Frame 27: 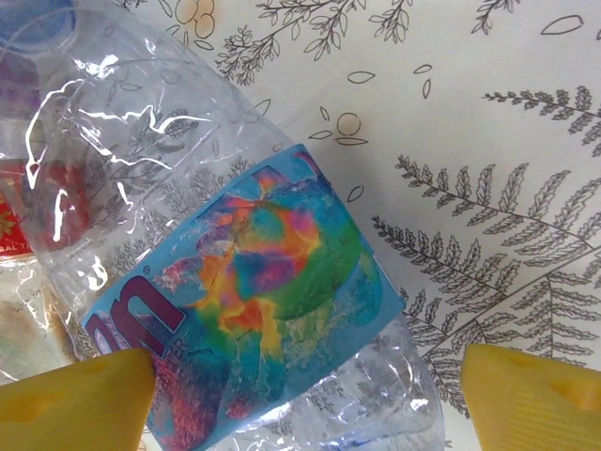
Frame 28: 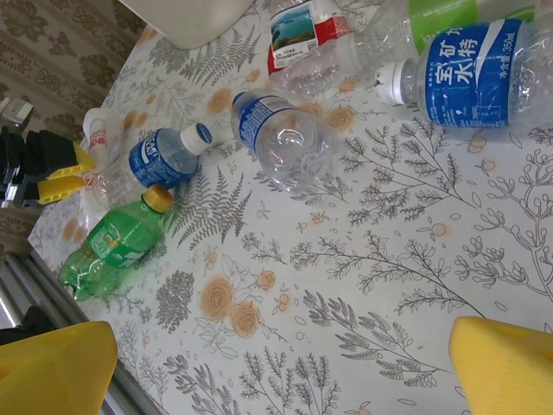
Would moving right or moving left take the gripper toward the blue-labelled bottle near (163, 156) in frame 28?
left
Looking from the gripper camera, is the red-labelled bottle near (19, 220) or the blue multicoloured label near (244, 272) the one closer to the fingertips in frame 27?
blue multicoloured label
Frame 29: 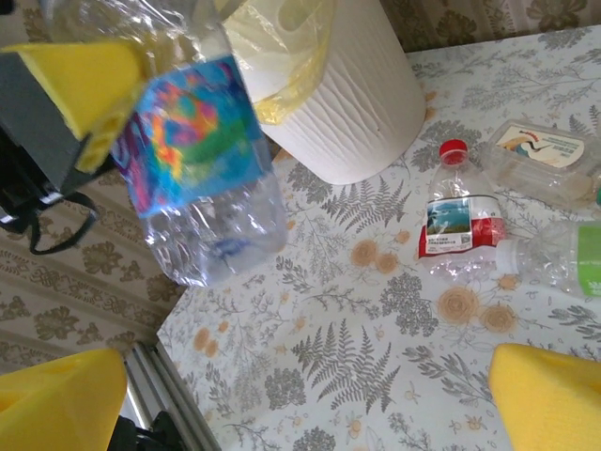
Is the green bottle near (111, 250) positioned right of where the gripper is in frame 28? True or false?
false
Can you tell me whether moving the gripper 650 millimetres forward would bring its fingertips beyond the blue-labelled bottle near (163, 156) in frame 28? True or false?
true
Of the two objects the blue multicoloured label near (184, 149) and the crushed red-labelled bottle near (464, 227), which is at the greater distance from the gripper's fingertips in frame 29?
crushed red-labelled bottle
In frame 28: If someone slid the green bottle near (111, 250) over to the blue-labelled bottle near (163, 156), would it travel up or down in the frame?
up
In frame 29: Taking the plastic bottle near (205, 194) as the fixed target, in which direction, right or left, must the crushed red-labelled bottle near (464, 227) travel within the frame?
left
